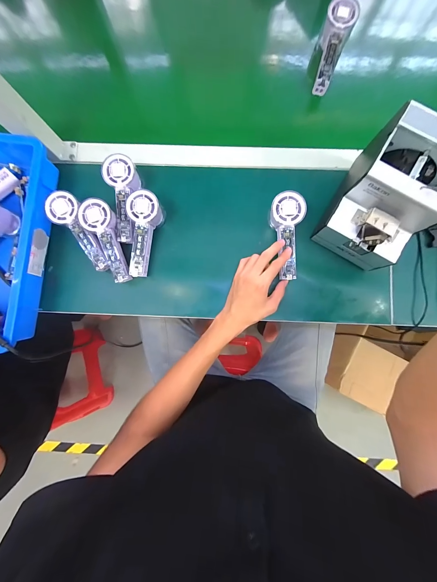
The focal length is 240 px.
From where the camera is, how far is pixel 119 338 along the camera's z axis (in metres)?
1.247

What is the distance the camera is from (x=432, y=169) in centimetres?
36.9

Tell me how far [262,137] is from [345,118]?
0.337m

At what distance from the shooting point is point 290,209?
408mm

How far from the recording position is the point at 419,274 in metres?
0.454

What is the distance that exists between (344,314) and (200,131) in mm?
1063

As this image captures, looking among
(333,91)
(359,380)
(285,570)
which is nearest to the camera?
(285,570)

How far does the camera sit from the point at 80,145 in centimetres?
49.6

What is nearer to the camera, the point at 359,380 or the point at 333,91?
the point at 359,380

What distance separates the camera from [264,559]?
0.176 metres

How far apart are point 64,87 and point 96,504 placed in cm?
99.7

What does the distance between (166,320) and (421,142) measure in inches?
23.98

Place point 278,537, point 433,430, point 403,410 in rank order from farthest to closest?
1. point 403,410
2. point 433,430
3. point 278,537

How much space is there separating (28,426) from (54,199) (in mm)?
622

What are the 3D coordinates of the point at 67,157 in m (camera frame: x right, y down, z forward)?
(-0.313, -0.276, 0.498)

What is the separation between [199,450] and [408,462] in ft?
0.845

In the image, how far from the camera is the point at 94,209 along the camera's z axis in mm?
415

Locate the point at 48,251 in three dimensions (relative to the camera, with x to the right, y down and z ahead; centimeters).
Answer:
(-33.5, -7.7, 47.2)

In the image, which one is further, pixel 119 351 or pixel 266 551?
pixel 119 351

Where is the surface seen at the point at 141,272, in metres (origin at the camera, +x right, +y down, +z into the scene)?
(-0.140, -0.033, 0.437)

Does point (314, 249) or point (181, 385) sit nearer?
point (181, 385)

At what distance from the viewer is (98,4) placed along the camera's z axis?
2.191 feet

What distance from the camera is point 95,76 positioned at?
0.766 metres
